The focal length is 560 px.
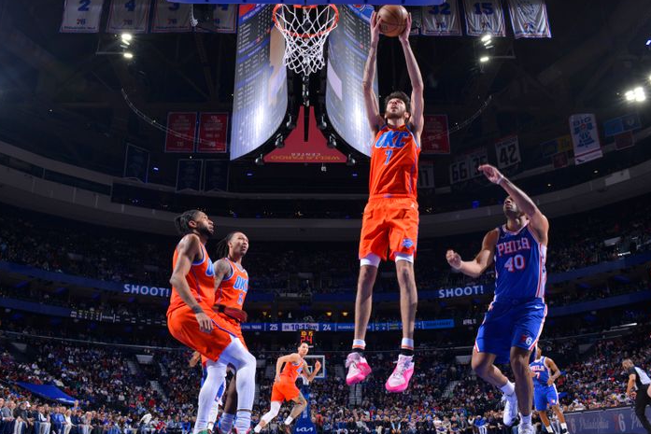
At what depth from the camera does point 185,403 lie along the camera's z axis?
1208 inches

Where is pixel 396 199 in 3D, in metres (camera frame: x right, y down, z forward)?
(0.69, -0.17, 5.46)

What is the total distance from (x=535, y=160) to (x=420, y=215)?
331 inches

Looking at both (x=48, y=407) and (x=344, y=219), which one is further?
(x=344, y=219)

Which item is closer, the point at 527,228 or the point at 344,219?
the point at 527,228

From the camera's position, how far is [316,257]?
4252cm

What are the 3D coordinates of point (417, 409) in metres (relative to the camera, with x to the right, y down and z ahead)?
(4.92, 10.36, 30.54)

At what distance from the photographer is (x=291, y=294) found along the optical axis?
37.9 m

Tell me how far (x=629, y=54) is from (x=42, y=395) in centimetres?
3202

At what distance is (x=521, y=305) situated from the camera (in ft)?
19.7

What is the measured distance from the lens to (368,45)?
16805 mm

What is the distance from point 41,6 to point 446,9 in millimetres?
19417

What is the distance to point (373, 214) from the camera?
18.0 feet

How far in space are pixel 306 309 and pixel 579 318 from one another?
1808 centimetres

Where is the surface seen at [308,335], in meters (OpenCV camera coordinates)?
(-1.05, 7.37, 35.05)

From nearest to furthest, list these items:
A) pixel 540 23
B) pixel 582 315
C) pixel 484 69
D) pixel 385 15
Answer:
pixel 385 15 < pixel 540 23 < pixel 484 69 < pixel 582 315

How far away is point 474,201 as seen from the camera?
39.6 metres

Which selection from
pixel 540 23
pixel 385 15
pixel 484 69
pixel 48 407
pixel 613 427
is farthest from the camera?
pixel 484 69

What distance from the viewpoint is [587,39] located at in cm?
2758

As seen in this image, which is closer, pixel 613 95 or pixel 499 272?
pixel 499 272

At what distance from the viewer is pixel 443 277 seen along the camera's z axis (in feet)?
129

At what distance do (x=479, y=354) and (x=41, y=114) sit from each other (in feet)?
114

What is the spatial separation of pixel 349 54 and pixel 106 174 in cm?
2642
